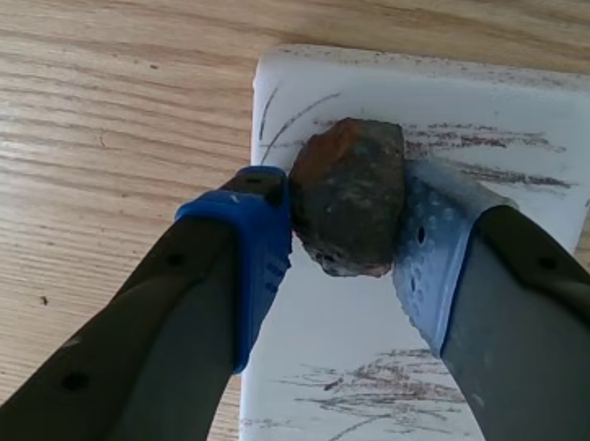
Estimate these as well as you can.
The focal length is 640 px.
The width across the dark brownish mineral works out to two centimetres.
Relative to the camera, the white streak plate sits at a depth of fourteen centimetres.
